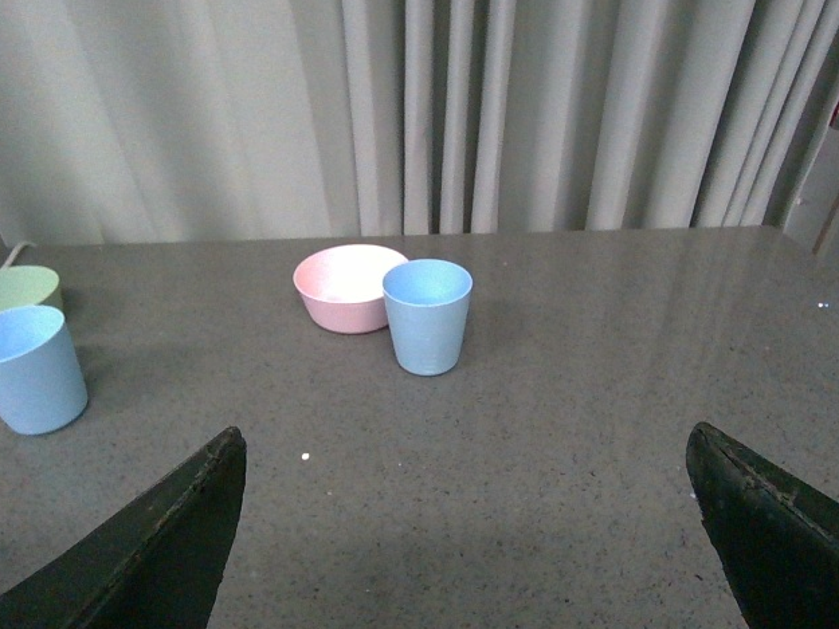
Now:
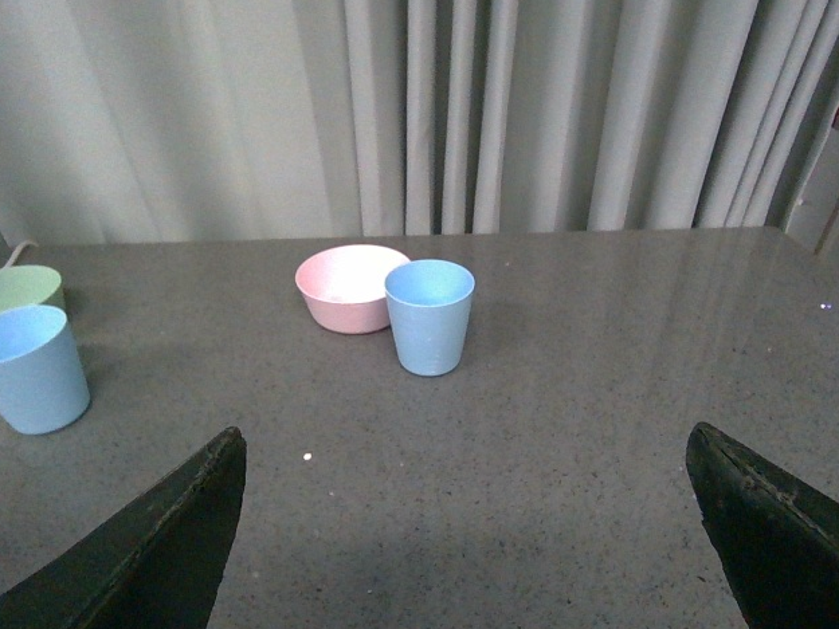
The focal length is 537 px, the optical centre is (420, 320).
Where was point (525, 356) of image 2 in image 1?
[523, 355]
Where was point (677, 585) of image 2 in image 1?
[674, 584]
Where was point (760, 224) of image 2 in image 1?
[758, 223]
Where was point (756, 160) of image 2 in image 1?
[754, 158]
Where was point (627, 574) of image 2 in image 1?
[625, 573]
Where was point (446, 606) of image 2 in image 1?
[444, 606]
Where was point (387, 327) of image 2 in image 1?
[385, 327]
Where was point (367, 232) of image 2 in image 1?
[365, 232]
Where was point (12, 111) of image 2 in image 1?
[10, 112]
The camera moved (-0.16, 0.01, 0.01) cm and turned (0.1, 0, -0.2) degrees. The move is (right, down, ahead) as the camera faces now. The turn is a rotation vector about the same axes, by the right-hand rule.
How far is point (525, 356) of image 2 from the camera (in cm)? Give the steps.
Same point in image 1: (523, 355)
Lens distortion: small
With the camera's turn undone = (523, 355) rotated by (-0.1, 0, 0.2) degrees = (523, 356)
Parallax in x = 523 - 525 = -2 px, too small to triangulate
Estimated depth ≈ 49.5 cm
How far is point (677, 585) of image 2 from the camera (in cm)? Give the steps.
Same point in image 1: (674, 584)
Lens distortion: small
With the camera's turn undone = (674, 584) rotated by (-0.1, 0, 0.2) degrees = (673, 586)
Parallax in x = 673 - 677 = -4 px, too small to triangulate
Estimated depth ≈ 30.9 cm
